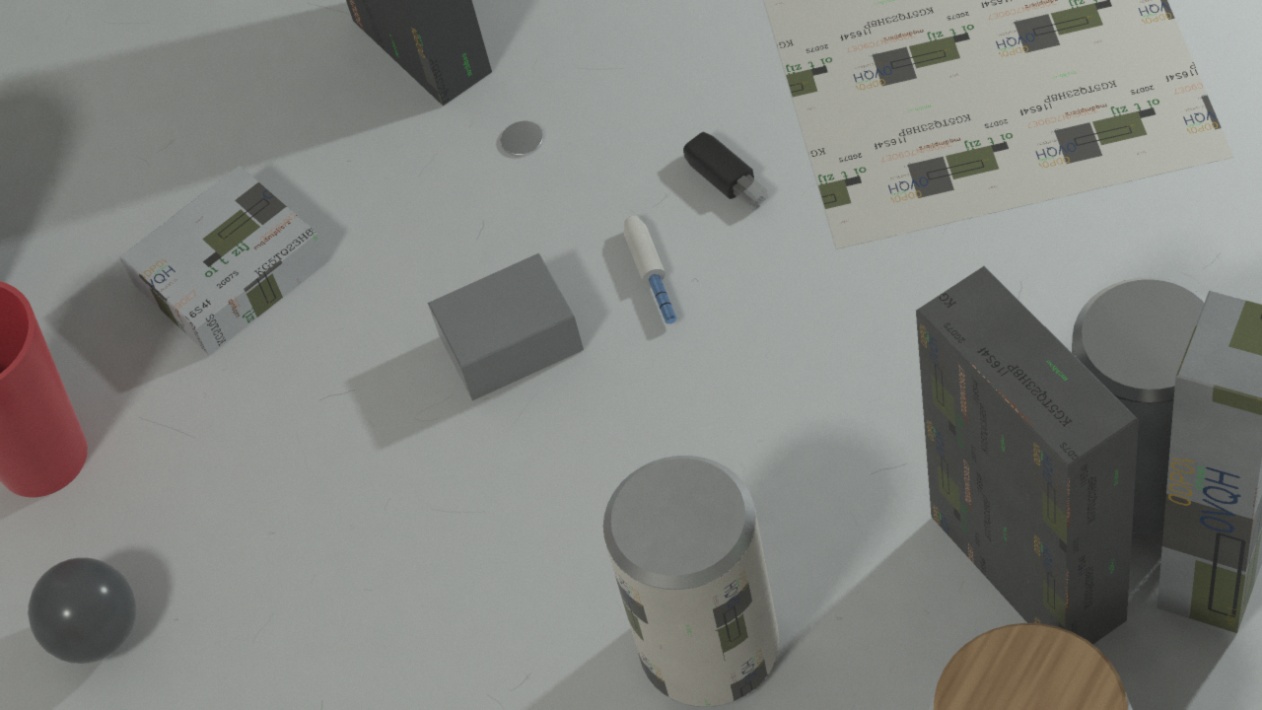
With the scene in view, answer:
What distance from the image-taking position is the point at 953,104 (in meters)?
1.314

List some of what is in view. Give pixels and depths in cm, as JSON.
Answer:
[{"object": "coin", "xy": [522, 138], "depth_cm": 133.9}]

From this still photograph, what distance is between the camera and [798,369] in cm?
123.3

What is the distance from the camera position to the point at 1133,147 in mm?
1281

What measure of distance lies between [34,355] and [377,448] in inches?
6.96

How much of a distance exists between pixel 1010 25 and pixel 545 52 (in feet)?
0.842

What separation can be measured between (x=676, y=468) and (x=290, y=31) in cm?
47.0

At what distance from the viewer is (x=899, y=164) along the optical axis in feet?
4.252

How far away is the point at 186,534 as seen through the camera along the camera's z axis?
1.228 m

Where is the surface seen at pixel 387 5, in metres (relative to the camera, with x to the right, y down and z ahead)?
(-0.131, -0.189, 1.330)

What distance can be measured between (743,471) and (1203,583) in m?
0.232

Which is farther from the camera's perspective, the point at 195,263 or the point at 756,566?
the point at 195,263

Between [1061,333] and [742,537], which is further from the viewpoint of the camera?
[1061,333]

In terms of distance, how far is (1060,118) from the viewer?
1.298 meters

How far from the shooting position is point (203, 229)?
130.3 centimetres

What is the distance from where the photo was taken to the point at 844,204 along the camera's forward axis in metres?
1.286

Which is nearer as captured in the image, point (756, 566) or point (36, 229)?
point (756, 566)

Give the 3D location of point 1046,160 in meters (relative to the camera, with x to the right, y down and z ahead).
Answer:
(0.217, -0.102, 1.284)
